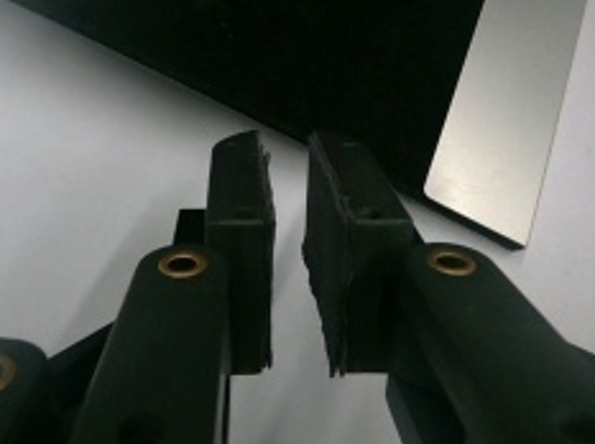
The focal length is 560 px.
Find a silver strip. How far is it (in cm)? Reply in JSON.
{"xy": [486, 174], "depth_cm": 14.0}
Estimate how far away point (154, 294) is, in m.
0.068
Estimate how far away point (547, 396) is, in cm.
5.3
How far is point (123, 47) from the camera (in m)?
0.138
